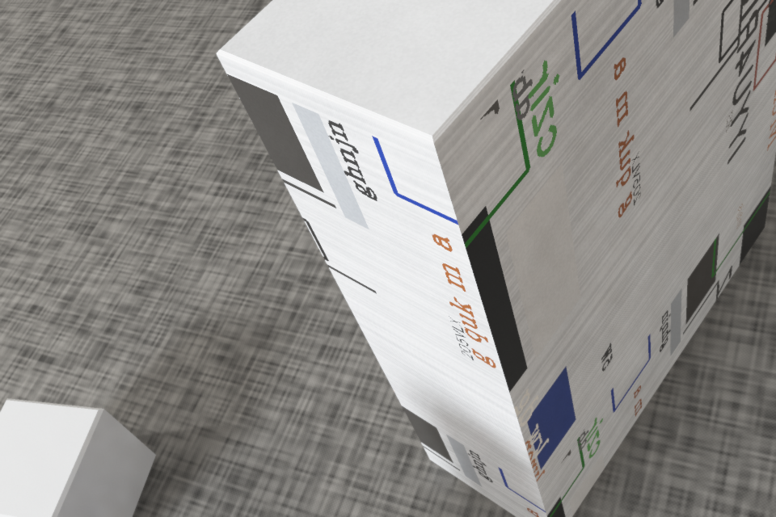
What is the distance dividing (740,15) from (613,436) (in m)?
0.154

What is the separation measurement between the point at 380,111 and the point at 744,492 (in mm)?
227

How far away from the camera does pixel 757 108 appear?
290 millimetres

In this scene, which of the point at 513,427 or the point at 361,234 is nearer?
the point at 361,234

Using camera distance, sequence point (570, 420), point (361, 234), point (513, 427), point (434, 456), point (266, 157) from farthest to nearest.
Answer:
point (266, 157), point (434, 456), point (570, 420), point (513, 427), point (361, 234)

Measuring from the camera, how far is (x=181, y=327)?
41.9 centimetres

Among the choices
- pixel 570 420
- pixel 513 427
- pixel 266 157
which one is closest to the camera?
pixel 513 427

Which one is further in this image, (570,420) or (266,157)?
(266,157)

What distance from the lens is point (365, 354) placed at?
0.383 m

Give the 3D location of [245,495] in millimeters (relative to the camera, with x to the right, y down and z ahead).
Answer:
(-59, 98, 357)

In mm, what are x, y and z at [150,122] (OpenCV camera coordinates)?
(-142, -82, 518)

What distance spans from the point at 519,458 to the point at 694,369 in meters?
0.114

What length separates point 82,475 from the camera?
0.332 metres

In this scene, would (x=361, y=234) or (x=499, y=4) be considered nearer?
(x=499, y=4)

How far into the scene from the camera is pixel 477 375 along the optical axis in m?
0.228

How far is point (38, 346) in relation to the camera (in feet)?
1.427

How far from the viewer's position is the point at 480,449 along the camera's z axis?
0.929 ft

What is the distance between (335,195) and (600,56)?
0.065 metres

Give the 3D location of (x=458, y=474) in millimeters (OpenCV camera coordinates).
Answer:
(27, 83, 332)

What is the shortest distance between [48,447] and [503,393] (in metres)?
0.201

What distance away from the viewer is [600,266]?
23.6 centimetres

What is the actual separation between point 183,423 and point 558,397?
0.196 meters

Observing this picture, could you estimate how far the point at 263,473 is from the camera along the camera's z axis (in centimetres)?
36.1
